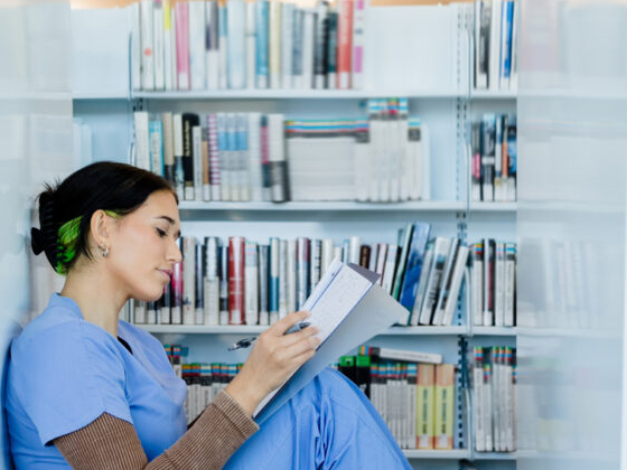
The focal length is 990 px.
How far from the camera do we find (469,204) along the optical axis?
336cm

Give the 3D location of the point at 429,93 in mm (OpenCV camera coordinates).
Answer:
(373, -462, 3281)

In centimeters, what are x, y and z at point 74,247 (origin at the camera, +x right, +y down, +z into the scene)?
(-45, 2, 182)

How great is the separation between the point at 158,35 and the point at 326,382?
182 centimetres

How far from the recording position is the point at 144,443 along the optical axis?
1769 mm

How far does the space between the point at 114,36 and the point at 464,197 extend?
1.28 metres

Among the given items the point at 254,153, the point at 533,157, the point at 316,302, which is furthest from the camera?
the point at 254,153

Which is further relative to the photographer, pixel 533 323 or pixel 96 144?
pixel 96 144

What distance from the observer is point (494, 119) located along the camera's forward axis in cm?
332

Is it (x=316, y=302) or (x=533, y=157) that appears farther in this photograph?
(x=533, y=157)

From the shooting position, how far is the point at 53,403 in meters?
1.60

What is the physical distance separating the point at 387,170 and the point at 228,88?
587 millimetres

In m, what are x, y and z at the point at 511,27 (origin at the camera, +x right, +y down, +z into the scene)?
(0.63, -0.67, 3.26)

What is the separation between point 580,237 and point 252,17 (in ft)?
5.97

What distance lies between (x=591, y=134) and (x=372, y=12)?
179cm

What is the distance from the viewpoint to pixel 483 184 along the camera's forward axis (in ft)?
11.0

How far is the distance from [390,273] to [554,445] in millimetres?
1537

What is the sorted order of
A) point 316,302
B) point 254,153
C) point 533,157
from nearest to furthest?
point 316,302 < point 533,157 < point 254,153

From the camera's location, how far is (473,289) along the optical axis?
3.33 metres

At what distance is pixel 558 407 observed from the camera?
184cm

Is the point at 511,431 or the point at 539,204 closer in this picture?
the point at 539,204

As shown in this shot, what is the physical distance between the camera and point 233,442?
1.62m

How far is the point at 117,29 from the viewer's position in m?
3.25
